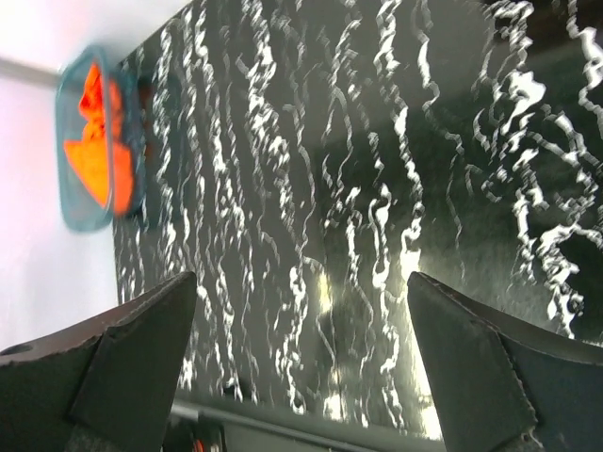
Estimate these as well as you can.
> Distance of the point at [212, 281] relative to the point at [124, 232]?
[a] 318 mm [b] 482 mm
a
> From this vantage point, how far off is the point at [429, 141]?
[a] 194 mm [b] 45 mm [c] 93 mm [d] 404 mm
d
> Taking depth into account, what's the distance between the point at [25, 181] and the point at [351, 210]?
[a] 4111 mm [b] 733 mm [c] 1303 mm [d] 2314 mm
b
> How far is the point at [25, 181] from where the picture was taken?
[a] 431 mm [b] 781 mm [c] 238 mm [d] 1414 mm
b
> Judge whether the point at [124, 232] lies more than 2000 mm away from the camera.
[a] No [b] Yes
a
> Check: the point at [448, 47] nearer than 700 mm to camera?
[a] Yes [b] No
a
